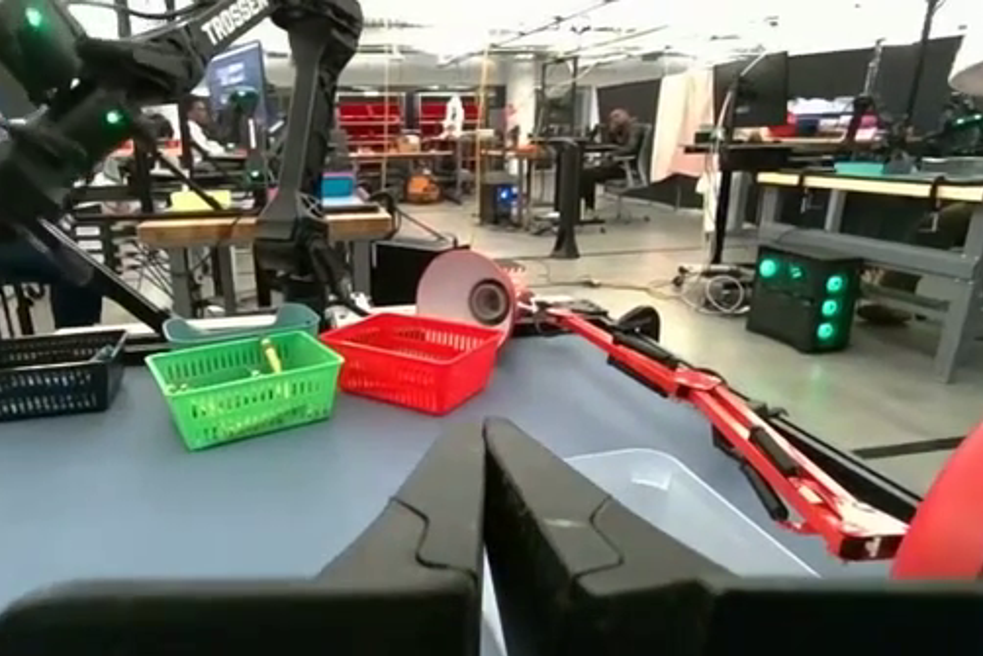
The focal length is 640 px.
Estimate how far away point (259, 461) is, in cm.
50.4
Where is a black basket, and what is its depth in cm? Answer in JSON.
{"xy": [47, 374], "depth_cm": 57.1}
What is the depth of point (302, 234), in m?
0.70
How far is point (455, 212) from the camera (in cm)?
542.1
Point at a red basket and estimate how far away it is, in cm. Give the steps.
Location: (418, 369)
Edge pixels: (324, 341), (489, 377)
Size in pixels = √((489 − 324)² + (377 − 341)²) = 169 px
True size ≈ 16.0 cm
Depth = focal length × true size ÷ size in pixels = 640 × 16.0 ÷ 169 = 60.6 cm
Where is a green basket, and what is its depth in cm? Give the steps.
Location: (234, 402)
Edge pixels: (169, 403), (340, 369)
Size in pixels = √((340 − 169)² + (403 − 369)²) = 174 px
True size ≈ 14.1 cm
Depth = focal length × true size ÷ size in pixels = 640 × 14.1 ÷ 174 = 51.9 cm
